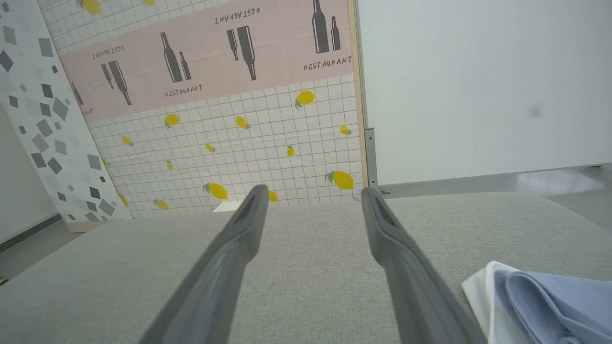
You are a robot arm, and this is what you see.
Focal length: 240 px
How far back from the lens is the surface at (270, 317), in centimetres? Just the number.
26.0
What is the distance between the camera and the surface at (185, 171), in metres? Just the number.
1.112
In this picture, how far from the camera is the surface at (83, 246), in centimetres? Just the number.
50.0
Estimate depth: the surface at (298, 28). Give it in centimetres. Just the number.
82.6
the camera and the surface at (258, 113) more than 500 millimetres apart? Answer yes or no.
yes
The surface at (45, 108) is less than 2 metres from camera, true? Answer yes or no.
yes
